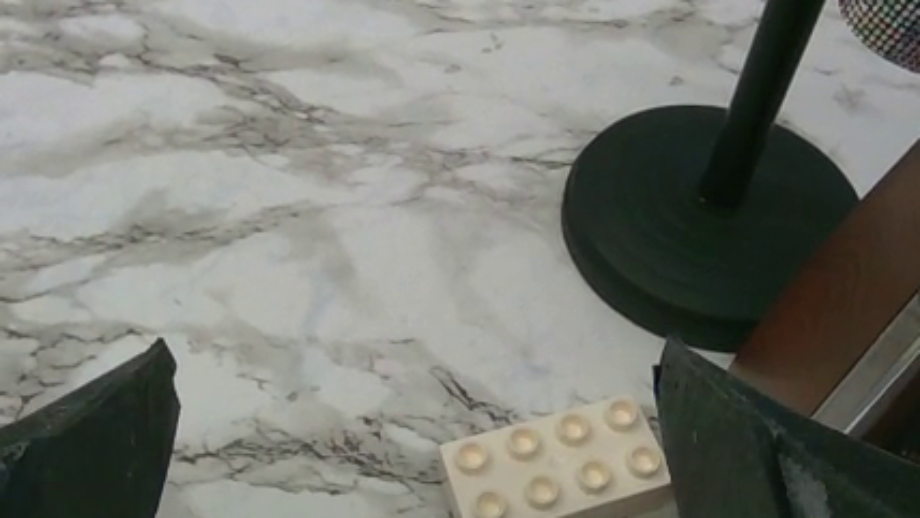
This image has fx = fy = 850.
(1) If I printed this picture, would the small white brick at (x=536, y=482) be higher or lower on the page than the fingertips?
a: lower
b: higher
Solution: a
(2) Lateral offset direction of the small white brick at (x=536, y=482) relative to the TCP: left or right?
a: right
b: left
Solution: a
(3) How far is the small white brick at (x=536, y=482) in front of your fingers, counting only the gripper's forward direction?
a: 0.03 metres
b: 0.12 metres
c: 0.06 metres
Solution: a
